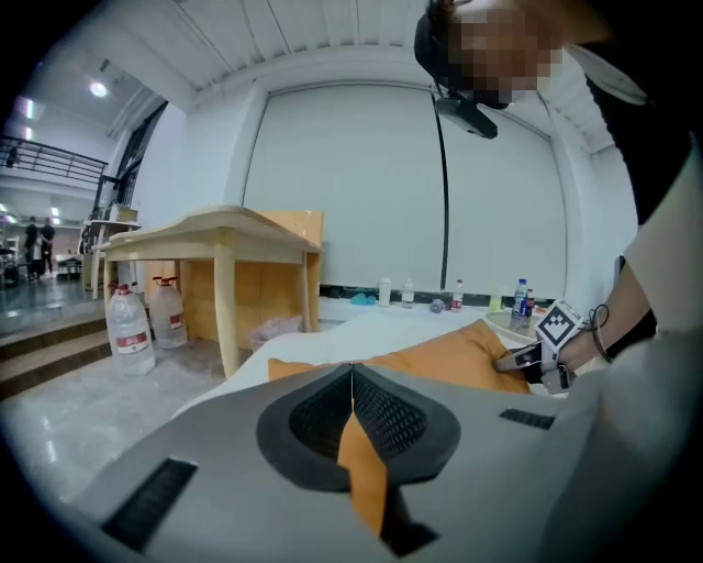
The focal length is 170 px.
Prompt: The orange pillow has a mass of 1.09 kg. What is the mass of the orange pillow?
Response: 1.09 kg

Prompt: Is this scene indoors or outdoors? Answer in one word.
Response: Indoors

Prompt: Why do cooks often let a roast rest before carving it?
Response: Resting lets the juices settle back into the meat so it stays moist when sliced.

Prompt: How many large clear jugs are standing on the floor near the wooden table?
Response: There are two large jugs on the floor.

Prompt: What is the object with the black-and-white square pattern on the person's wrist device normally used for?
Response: Visual position tracking

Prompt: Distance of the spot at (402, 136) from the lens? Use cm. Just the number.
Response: 111.4

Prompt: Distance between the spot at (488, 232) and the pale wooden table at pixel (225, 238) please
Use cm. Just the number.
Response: 167.5

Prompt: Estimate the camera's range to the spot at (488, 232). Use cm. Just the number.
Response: 111.4

